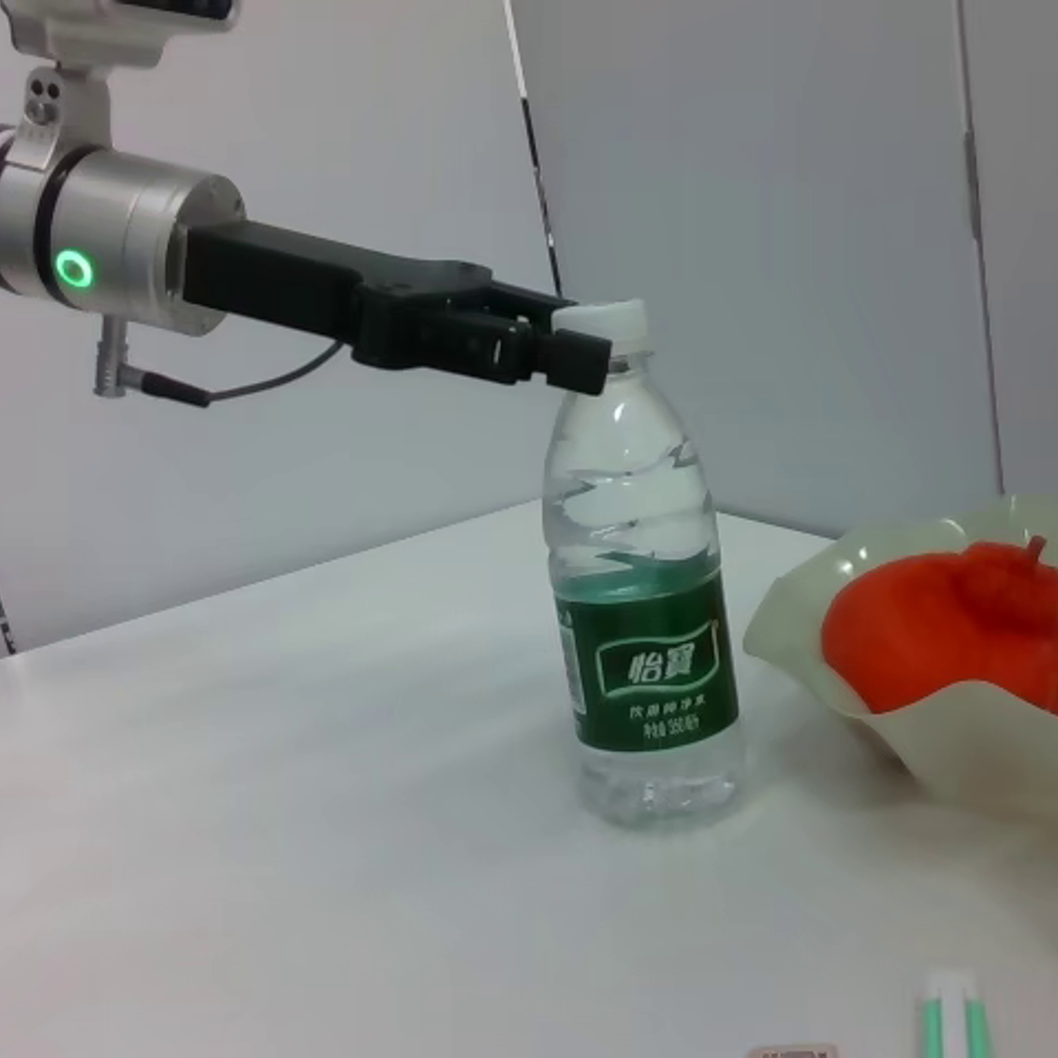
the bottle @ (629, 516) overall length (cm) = 17.4
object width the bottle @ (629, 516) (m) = 0.056
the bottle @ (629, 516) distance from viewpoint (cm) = 43.2
